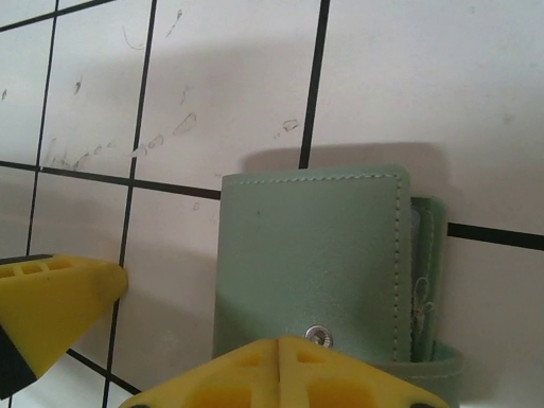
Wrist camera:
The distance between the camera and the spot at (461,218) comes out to 12.2 centimetres.
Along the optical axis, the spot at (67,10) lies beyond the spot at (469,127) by 13.8 centimetres.
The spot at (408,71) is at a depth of 13.4 centimetres.
